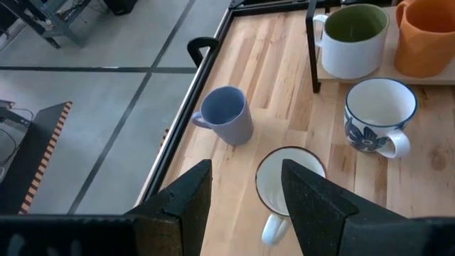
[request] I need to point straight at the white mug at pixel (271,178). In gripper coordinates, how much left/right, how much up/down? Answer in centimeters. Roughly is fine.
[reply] right by 5 cm, then down by 11 cm
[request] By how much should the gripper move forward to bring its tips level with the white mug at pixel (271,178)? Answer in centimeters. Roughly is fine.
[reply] 18 cm
